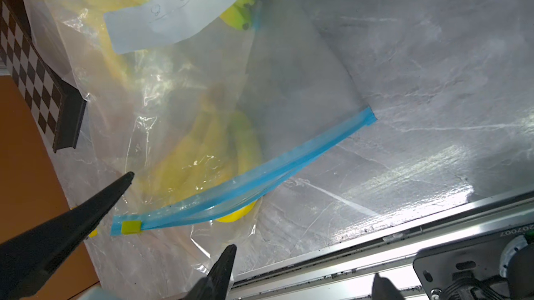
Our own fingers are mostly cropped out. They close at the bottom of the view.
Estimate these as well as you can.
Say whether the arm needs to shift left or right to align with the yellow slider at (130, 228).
left
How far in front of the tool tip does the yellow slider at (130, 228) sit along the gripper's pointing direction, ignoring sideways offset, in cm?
approximately 9.7 cm
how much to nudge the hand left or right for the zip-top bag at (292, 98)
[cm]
left by 0.4 cm
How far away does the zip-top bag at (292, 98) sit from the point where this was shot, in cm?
approximately 31.6 cm
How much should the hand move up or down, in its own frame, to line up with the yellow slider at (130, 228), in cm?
down by 6.7 cm
